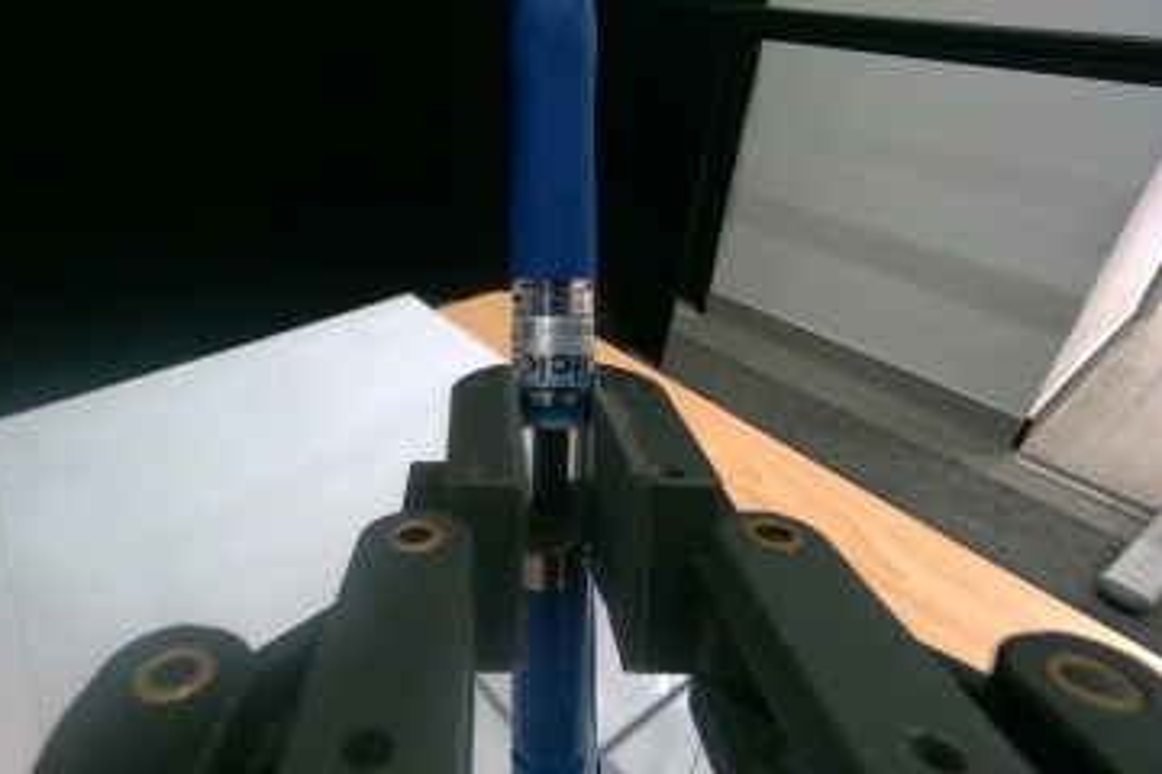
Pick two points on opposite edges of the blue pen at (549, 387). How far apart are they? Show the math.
Physical size ~ 1.0 cm
Edge pixels: (518, 387), (592, 387)
Size in the image = 592 - 518 = 74 px
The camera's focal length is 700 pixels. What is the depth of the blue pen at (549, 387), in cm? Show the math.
Depth = focal length * physical size / size in the image = 700 * 1.0 / 74 = 9.5 cm
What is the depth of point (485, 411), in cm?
9.1
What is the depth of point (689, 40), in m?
1.071
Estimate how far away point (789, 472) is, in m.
0.411
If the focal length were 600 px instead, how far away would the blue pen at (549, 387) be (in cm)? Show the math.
Depth = focal length * physical size / size in the image = 600 * 1.0 / 74 = 8.1 cm
